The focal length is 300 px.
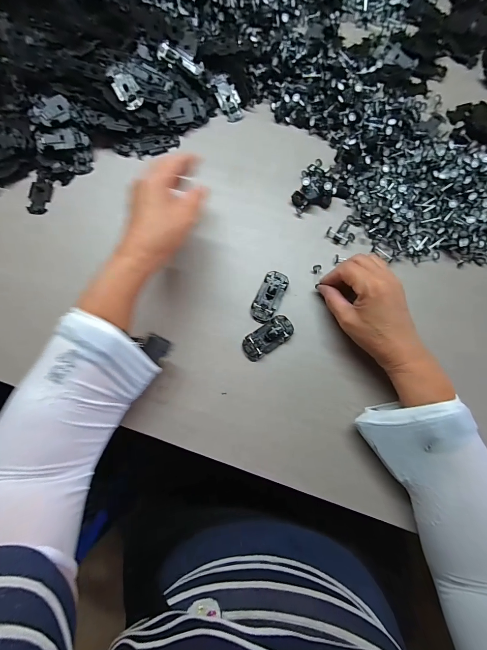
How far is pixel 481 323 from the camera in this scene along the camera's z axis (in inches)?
18.33

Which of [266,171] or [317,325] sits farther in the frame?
[266,171]

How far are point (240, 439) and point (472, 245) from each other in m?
0.372

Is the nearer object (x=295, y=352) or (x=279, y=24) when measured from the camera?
(x=295, y=352)

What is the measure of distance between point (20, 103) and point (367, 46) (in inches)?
20.67

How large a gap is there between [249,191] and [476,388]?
490mm

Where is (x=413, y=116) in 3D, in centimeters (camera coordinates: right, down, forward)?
(24.1, -29.5, 42.3)

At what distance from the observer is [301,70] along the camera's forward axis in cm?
43.8

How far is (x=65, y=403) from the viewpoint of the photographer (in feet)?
0.845

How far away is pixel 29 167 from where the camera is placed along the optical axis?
41.7 cm

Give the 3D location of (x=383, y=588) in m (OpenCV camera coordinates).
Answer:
(0.184, 0.346, 0.393)

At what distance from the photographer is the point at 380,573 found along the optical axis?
1.311 ft

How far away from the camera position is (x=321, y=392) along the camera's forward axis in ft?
1.147

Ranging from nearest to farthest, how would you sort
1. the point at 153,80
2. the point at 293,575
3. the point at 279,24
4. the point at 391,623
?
1. the point at 293,575
2. the point at 391,623
3. the point at 153,80
4. the point at 279,24

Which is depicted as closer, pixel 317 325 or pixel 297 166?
pixel 317 325

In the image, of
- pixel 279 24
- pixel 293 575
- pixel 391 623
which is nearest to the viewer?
pixel 293 575

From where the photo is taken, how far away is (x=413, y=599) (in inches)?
15.01

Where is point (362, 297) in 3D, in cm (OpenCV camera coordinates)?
(12.4, -2.8, 31.2)

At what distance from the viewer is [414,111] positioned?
1.399ft

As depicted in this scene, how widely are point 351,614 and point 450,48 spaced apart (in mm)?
759

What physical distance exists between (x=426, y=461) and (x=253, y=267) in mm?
283

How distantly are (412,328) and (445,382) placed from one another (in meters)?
0.062

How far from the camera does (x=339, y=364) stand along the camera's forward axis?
0.354 metres
